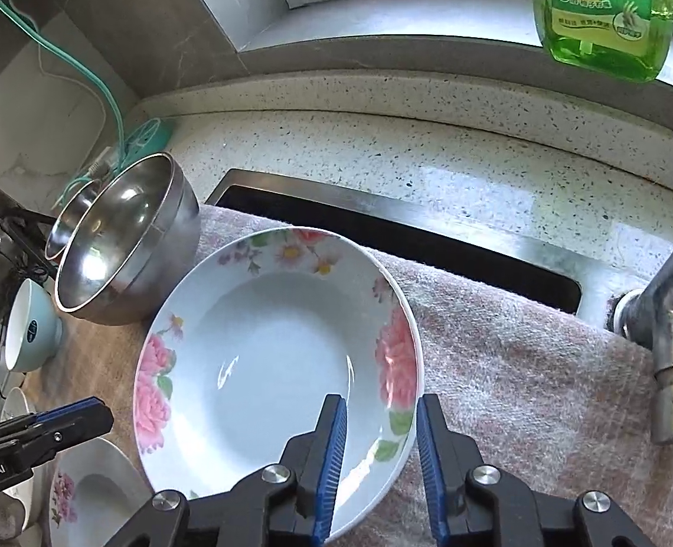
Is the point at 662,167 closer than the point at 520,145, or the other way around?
the point at 662,167

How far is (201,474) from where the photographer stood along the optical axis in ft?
0.564

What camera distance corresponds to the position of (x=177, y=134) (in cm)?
50.2

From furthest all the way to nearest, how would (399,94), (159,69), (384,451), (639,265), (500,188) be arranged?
1. (159,69)
2. (399,94)
3. (500,188)
4. (639,265)
5. (384,451)

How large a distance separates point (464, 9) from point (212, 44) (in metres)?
0.289

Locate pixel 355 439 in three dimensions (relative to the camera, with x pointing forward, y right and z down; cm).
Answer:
(15.8, 0.7, 7.7)

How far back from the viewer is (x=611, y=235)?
0.640 feet

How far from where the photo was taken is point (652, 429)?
106mm

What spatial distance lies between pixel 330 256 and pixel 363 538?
14.8 centimetres

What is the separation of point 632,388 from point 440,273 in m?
0.120

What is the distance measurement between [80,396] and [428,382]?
328 mm

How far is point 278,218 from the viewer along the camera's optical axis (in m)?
0.313

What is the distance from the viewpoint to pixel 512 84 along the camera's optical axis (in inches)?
8.99

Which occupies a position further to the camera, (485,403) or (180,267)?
(180,267)

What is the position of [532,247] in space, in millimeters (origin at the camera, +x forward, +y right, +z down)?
(213, 127, -19)

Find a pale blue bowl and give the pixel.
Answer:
(28, 332)

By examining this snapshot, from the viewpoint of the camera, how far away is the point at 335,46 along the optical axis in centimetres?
29.5

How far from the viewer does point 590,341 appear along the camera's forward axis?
143 mm
